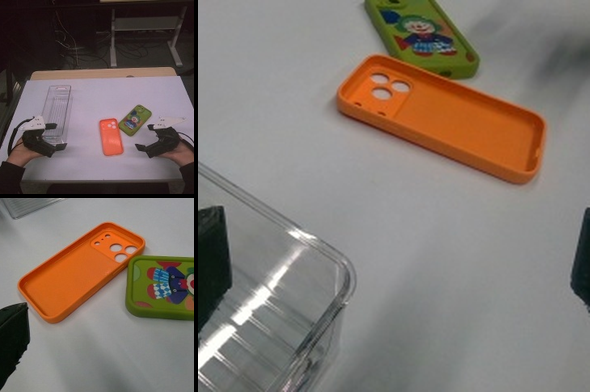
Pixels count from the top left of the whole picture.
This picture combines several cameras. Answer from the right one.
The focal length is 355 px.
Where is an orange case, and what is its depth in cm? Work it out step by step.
Position in the image: (448, 123)
Endpoints: (346, 79), (542, 155)
Span in pixels = √((542 - 346)² + (155 - 79)²) = 210 px
True span ≈ 15.5 cm
Distance from the camera = focal length · true span / span in pixels = 355 · 15.5 / 210 = 26.2 cm
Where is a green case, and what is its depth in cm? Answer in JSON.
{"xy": [424, 38], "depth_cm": 32.6}
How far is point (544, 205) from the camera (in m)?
0.229
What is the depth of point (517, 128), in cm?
27.3
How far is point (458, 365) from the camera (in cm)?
16.2
